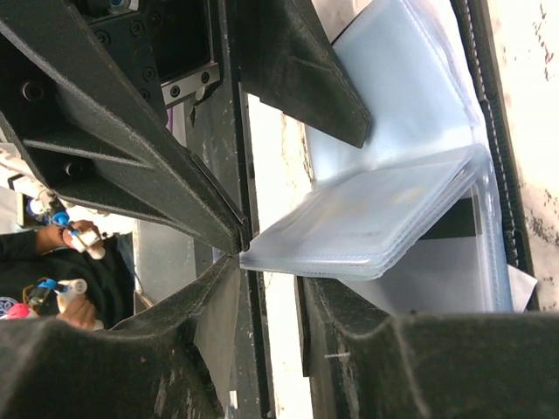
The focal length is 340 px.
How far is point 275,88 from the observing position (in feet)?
0.547

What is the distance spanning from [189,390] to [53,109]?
102mm

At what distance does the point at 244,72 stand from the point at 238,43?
14mm

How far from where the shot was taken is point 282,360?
0.237 meters

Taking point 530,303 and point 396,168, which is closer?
point 530,303

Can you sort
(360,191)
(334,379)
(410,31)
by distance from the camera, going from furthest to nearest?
(360,191), (410,31), (334,379)

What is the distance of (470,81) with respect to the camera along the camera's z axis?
11.7 centimetres

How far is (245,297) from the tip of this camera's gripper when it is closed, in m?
0.151

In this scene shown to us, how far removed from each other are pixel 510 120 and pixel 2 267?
1.247 metres

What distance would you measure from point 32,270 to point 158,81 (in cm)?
111.7

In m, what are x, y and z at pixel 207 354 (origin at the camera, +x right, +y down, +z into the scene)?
(-0.020, 0.037, 0.089)

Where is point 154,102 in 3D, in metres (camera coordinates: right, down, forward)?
(-0.057, -0.049, 0.151)

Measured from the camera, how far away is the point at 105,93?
3.56 inches

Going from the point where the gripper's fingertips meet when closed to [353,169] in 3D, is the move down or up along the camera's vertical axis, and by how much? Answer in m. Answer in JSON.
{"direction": "up", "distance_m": 0.040}

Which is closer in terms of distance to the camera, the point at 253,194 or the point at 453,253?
the point at 453,253

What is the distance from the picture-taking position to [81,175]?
13.1 centimetres

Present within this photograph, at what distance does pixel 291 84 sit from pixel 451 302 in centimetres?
11.5

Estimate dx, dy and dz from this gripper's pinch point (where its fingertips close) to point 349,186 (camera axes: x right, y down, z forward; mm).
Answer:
(37, -31, 11)

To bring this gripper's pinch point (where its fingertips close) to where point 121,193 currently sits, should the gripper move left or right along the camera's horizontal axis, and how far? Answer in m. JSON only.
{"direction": "left", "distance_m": 0.053}

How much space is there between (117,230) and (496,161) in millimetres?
1109

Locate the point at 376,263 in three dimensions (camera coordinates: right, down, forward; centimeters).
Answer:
(2.3, 1.3, 8.6)

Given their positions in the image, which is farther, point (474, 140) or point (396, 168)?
point (396, 168)

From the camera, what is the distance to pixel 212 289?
0.320 ft

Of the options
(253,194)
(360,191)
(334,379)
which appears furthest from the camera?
(253,194)

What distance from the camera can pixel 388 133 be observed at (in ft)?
0.488

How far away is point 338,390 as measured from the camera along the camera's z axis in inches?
2.37

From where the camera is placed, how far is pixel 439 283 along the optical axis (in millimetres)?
130
